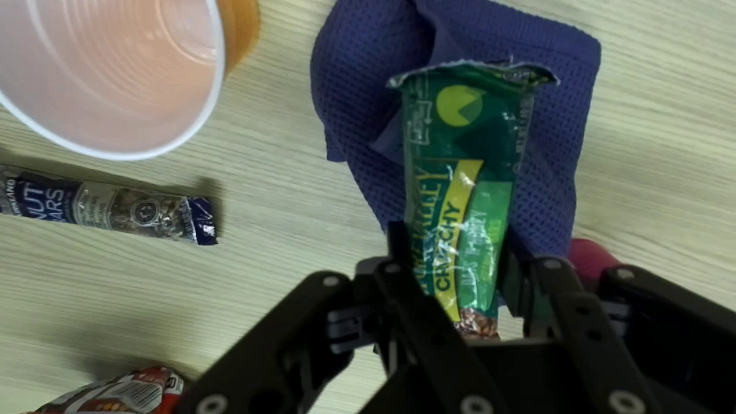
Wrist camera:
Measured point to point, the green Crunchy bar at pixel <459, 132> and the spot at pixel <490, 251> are 4.3 centimetres apart.
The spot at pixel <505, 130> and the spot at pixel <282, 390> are 9.4 centimetres apart.
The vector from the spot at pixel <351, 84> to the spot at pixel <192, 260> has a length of 20.1 centimetres.
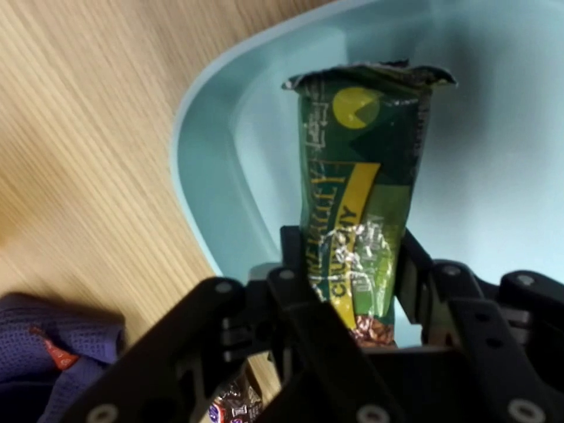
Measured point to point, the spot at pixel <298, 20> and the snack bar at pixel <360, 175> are 5.1 centimetres apart.
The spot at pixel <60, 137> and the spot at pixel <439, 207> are 19.1 centimetres apart.
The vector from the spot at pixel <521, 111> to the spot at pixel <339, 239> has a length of 8.8 centimetres.
